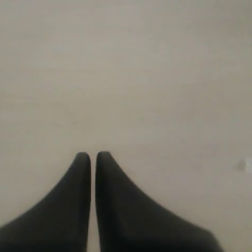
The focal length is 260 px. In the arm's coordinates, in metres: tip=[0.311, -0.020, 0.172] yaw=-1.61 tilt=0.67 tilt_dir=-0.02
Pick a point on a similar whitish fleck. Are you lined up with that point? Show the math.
Similar whitish fleck: pixel (248, 164)
Spot straight below the gripper: (95, 191)
Offset right in the image ~ 0.176 m
Offset up in the image ~ 0.031 m
Image right, in the arm's axes = (cos(yaw), sin(yaw)) = (cos(-1.61), sin(-1.61)) = (-0.039, -0.999)
Image up, in the arm's axes = (-sin(yaw), cos(yaw)) = (0.999, -0.039)
Move = offset right * image right + offset up * image up = 0.176 * (-0.039, -0.999) + 0.031 * (0.999, -0.039) = (0.024, -0.177) m
Target = tip + move = (0.311, -0.020) + (0.024, -0.177) = (0.335, -0.197) m
Length of the move = sqrt(0.024**2 + (-0.177)**2) = 0.179 m
Lined up (within 0.02 m)? 0.179 >= 0.02, so no
